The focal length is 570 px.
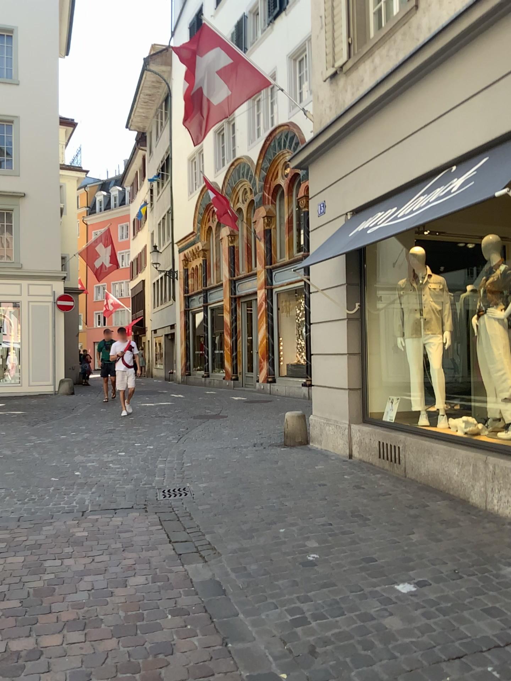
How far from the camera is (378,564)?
3414 mm

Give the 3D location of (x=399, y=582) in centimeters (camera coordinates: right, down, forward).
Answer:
(79, 135, 314)

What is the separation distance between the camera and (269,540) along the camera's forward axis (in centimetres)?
390

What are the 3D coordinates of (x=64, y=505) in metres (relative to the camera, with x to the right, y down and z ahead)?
(-1.61, 1.40, 4.74)

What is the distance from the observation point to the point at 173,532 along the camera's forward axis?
4094 mm

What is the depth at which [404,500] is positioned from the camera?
15.4 ft

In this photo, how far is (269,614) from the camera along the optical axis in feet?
9.41

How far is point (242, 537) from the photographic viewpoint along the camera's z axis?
13.0 feet

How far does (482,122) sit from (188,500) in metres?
3.93

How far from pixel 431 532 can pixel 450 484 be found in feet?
3.25

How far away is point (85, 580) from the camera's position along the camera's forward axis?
10.7 ft

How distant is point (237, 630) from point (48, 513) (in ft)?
7.90

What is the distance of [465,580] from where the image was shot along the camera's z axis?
314 centimetres

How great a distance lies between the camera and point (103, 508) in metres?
4.64

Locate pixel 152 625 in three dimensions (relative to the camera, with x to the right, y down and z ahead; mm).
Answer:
(-508, 1390, 2748)
